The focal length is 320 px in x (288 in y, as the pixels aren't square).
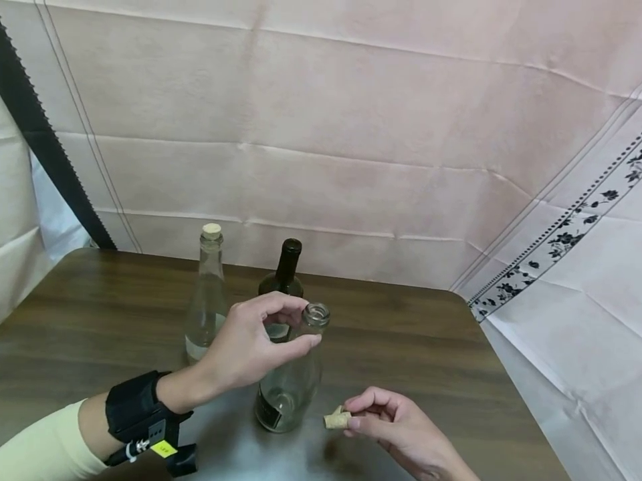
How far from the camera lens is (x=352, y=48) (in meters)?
0.445

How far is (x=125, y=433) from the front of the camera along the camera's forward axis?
0.953 feet

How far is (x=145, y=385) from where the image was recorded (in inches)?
11.89

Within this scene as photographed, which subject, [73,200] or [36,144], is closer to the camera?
[36,144]

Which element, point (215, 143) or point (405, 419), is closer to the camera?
point (405, 419)

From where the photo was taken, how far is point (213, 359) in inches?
11.80

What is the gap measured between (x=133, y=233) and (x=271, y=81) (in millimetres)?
475

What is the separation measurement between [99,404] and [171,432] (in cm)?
8.0

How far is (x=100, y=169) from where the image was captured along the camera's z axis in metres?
0.527

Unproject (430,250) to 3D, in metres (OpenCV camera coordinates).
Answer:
(0.254, 0.026, 0.782)

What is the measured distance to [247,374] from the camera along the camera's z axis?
1.000ft

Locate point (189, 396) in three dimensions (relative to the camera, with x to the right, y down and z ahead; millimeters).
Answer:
(-126, 166, 291)

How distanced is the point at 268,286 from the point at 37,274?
1.702 feet

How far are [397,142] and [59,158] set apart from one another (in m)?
0.580

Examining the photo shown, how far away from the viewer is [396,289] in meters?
0.876

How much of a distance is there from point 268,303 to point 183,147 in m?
0.369

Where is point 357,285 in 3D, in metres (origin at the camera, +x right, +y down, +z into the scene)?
(0.091, 0.131, 0.839)

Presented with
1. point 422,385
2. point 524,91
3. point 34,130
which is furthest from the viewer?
point 422,385

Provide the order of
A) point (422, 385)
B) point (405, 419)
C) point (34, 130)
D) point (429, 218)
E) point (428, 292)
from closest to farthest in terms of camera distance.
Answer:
point (405, 419)
point (34, 130)
point (422, 385)
point (429, 218)
point (428, 292)

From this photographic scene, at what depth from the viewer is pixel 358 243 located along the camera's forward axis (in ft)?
2.430

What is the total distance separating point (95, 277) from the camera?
0.665 meters

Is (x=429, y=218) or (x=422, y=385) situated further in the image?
(x=429, y=218)

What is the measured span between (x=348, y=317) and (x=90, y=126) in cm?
64.4
